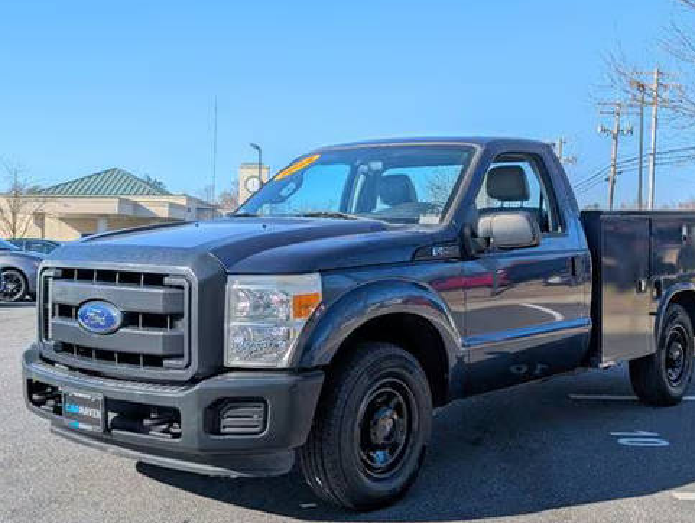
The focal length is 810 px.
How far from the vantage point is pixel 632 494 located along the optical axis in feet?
14.4

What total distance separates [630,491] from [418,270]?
1.72 m

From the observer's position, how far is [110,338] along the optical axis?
383cm

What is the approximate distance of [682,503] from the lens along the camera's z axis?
4.24m

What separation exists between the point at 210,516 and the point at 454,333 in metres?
1.57

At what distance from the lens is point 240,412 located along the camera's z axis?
3581 mm

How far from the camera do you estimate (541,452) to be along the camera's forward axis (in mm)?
5231

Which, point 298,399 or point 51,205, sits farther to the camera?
point 51,205

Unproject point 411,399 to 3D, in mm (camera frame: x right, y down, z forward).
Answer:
(331, 716, 4207)

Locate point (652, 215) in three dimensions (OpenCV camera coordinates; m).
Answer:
(2.37, -0.35, 6.24)

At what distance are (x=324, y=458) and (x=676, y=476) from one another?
2.28 metres

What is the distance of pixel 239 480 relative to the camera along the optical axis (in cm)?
459

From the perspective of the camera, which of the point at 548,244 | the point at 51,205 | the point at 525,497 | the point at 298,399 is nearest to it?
the point at 298,399

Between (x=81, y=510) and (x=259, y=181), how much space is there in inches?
316

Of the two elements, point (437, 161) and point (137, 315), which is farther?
point (437, 161)

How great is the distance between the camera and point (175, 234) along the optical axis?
4154 millimetres

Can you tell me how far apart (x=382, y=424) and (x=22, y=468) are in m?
2.22

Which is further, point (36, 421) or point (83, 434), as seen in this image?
point (36, 421)

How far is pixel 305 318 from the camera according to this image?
3.64m

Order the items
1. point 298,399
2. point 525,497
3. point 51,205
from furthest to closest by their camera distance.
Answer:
point 51,205 → point 525,497 → point 298,399

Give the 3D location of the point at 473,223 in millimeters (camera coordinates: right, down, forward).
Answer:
(718, -218, 4619)

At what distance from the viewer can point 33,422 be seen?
5871mm

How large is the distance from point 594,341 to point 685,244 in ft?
5.34
